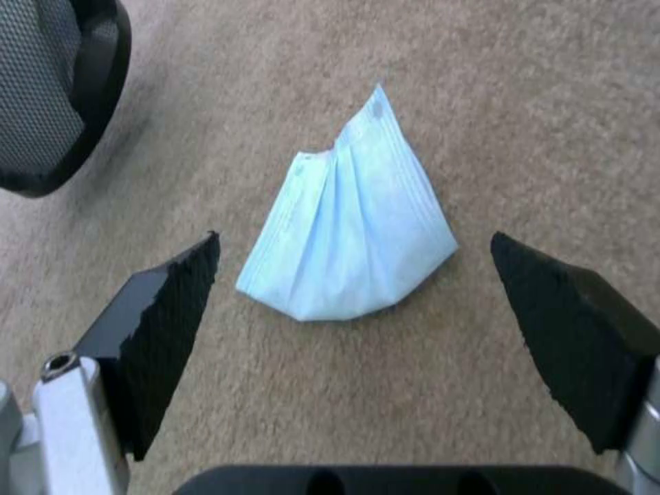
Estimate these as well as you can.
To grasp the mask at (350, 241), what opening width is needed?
about 11.0 cm

